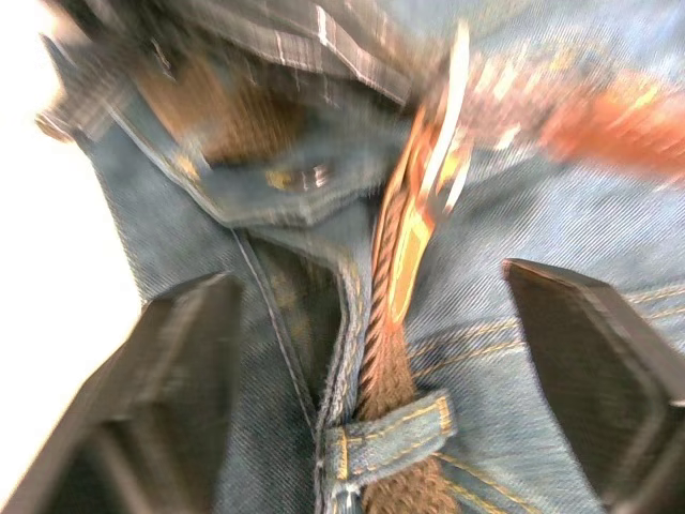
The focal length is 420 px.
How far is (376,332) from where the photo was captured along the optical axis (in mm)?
101

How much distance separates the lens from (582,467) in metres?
0.070

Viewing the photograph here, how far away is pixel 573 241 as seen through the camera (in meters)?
0.147

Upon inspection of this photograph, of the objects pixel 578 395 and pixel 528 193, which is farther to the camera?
pixel 528 193

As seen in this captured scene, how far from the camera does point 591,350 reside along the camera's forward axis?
66mm

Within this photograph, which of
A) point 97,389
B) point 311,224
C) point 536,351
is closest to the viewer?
point 97,389

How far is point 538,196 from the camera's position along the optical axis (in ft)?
0.459

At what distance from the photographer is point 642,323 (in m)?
0.062

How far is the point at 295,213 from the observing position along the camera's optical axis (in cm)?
12.8

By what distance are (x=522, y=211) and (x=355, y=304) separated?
0.073 meters

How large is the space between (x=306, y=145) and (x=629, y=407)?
0.107 meters

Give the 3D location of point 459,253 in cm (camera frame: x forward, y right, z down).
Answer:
(13.5, 3.8, 0.0)

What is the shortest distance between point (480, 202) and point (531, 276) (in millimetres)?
55

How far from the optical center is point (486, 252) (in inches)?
5.22

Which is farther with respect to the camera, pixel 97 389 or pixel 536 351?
pixel 536 351

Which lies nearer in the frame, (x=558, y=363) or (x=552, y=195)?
(x=558, y=363)

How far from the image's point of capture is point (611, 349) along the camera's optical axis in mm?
61

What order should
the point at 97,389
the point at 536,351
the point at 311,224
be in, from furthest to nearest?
1. the point at 311,224
2. the point at 536,351
3. the point at 97,389

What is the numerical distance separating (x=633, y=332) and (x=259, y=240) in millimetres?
105

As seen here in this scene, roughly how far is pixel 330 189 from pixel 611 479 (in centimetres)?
9.4

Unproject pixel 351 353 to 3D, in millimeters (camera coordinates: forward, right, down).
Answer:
(97, 2, 23)

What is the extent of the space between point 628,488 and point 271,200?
111mm

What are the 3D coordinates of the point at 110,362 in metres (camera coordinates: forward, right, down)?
(0.060, -0.033, 0.016)
